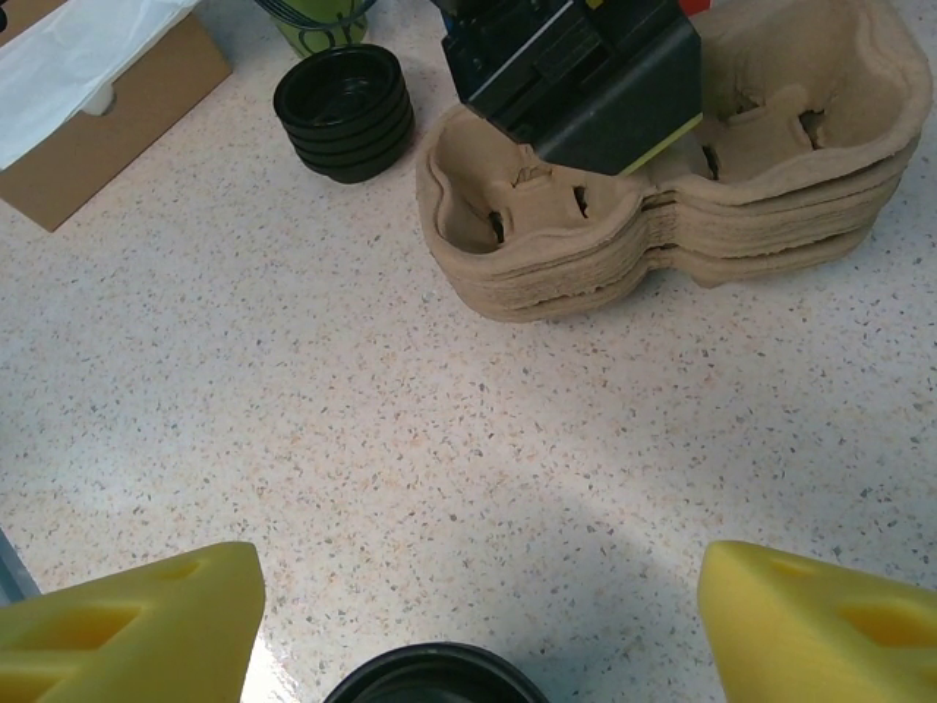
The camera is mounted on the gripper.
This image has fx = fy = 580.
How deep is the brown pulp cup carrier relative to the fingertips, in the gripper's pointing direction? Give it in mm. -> 226 millimeters
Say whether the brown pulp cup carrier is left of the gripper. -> no
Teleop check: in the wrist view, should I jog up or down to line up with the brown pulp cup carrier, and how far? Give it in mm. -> 68 millimeters up
